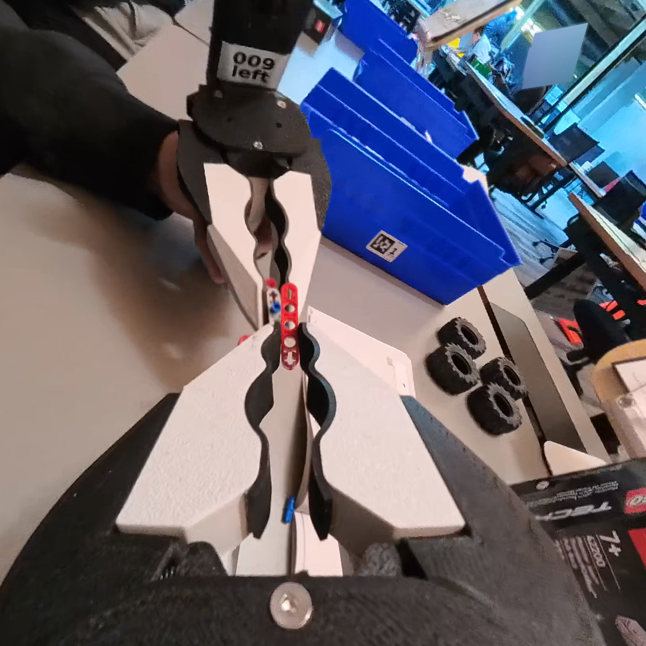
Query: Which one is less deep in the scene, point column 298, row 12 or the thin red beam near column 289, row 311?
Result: The thin red beam near column 289, row 311.
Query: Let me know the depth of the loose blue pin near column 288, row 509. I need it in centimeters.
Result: 21 centimeters.
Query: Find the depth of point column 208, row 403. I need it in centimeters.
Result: 9 centimeters.
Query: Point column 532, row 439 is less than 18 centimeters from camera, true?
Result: No.
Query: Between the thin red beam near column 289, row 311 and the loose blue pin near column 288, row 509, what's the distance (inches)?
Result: 5 inches.
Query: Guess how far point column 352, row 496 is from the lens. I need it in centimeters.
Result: 7 centimeters.
